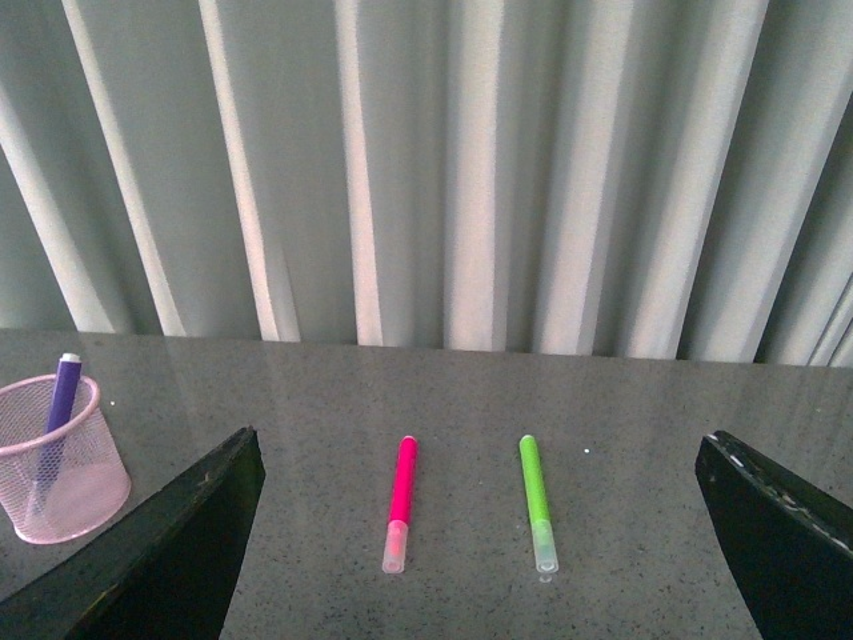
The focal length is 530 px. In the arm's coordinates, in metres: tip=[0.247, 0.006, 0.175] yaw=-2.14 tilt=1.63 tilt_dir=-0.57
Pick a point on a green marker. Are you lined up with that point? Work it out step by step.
Green marker: pixel (535, 487)
Spot straight below the gripper: below the picture
Offset right in the picture ≈ 0.072 m
Offset up in the picture ≈ 0.251 m
Picture right, in the arm's axes = (cos(yaw), sin(yaw)) = (cos(-2.14), sin(-2.14)) = (-0.539, -0.842)
Picture up, in the arm's axes = (-sin(yaw), cos(yaw)) = (0.842, -0.539)
Move = offset right × picture right + offset up × picture up = 0.072 × (-0.539, -0.842) + 0.251 × (0.842, -0.539) = (0.173, -0.196) m
New position = tip + move = (0.247, 0.006) + (0.173, -0.196) = (0.420, -0.190) m
Length of the move = √(0.173² + (-0.196)²) = 0.261 m
Lined up (within 0.02 m)? 0.261 ≥ 0.02, so no
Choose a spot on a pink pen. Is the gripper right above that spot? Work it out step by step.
Pink pen: pixel (404, 483)
Spot straight below the gripper: below the picture
Offset right in the picture ≈ -0.035 m
Offset up in the picture ≈ 0.254 m
Picture right, in the arm's axes = (cos(yaw), sin(yaw)) = (cos(-2.14), sin(-2.14)) = (-0.539, -0.842)
Picture up, in the arm's axes = (-sin(yaw), cos(yaw)) = (0.842, -0.539)
Move = offset right × picture right + offset up × picture up = -0.035 × (-0.539, -0.842) + 0.254 × (0.842, -0.539) = (0.233, -0.107) m
New position = tip + move = (0.247, 0.006) + (0.233, -0.107) = (0.480, -0.101) m
Length of the move = √(0.233² + (-0.107)²) = 0.256 m
Lined up (within 0.02 m)? 0.256 ≥ 0.02, so no
